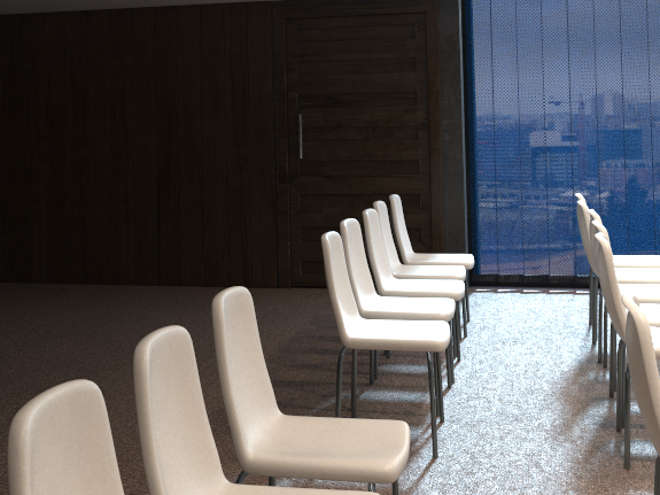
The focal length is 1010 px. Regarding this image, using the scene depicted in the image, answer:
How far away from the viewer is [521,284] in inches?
341

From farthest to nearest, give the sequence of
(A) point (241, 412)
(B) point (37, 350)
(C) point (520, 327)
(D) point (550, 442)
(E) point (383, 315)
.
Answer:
(C) point (520, 327), (B) point (37, 350), (E) point (383, 315), (D) point (550, 442), (A) point (241, 412)

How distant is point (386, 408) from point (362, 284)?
64 centimetres

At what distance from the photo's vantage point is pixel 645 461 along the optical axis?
436 centimetres

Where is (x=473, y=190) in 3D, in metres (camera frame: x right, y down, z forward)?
(1.19, -0.49, 8.52)

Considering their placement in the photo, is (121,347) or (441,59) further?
(441,59)

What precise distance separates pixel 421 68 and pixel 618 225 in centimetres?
202

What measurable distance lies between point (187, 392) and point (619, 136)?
21.0 feet

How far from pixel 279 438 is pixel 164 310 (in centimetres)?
474

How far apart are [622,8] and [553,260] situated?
212 centimetres

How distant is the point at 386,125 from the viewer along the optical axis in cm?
843

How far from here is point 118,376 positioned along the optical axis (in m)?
5.78

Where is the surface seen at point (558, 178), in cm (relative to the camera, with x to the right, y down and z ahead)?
(187, -57, 839)

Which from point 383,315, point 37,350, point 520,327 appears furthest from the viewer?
point 520,327

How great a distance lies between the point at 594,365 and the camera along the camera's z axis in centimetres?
595

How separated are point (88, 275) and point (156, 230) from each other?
768 millimetres

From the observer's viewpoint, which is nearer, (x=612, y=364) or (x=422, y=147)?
(x=612, y=364)

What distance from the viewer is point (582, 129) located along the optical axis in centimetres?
830

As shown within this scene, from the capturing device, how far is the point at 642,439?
15.2 feet

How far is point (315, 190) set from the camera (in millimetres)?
8579

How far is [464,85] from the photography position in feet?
28.0

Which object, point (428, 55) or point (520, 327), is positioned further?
point (428, 55)

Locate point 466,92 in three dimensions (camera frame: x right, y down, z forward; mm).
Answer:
(1162, -1313, 8541)
